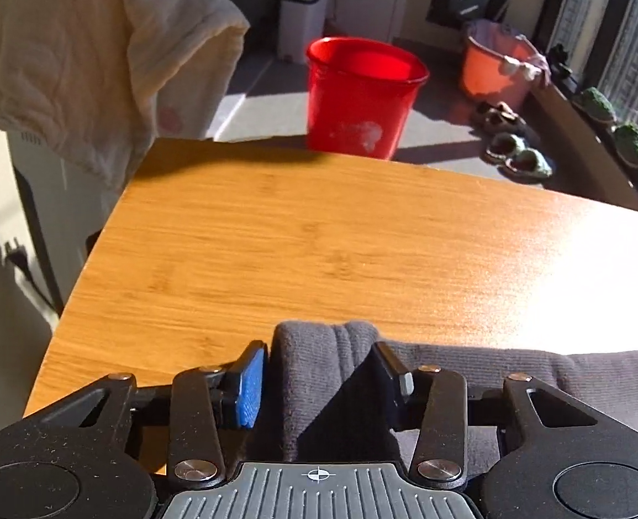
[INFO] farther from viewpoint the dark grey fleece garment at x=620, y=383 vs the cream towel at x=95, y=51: The cream towel
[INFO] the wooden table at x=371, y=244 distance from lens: 231 millimetres
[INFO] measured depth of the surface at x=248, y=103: 1409 millimetres
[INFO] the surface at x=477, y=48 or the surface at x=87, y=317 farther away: The surface at x=477, y=48
